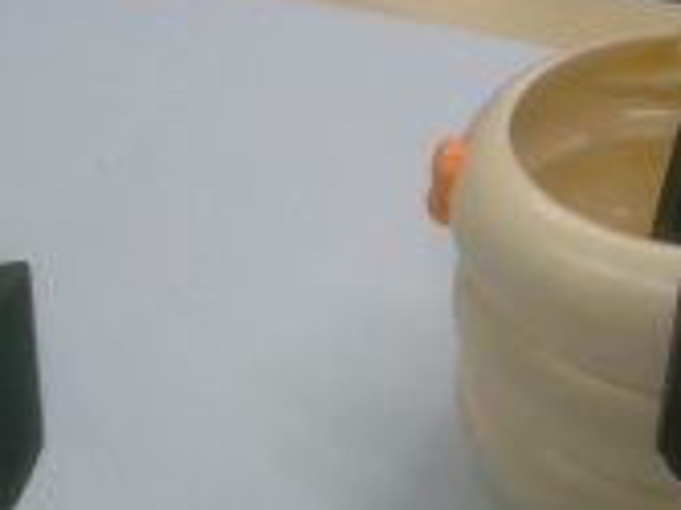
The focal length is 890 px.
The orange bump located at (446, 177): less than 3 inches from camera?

no

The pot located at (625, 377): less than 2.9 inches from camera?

no

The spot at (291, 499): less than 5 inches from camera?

no

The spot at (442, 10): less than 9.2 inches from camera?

no

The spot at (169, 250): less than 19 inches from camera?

yes

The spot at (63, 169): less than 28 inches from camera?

yes

